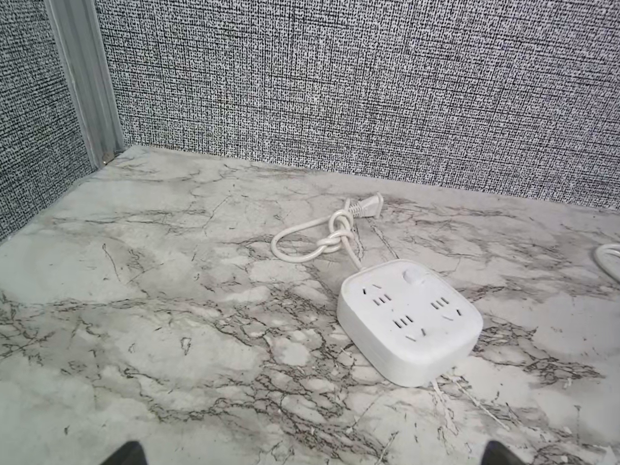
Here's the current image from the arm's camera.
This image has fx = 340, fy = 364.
Input: Would nudging the camera leftward bring the white cube socket closer to the middle of the view?
Output: no
Input: Is the left half of the image free of the white cube socket?
Output: yes
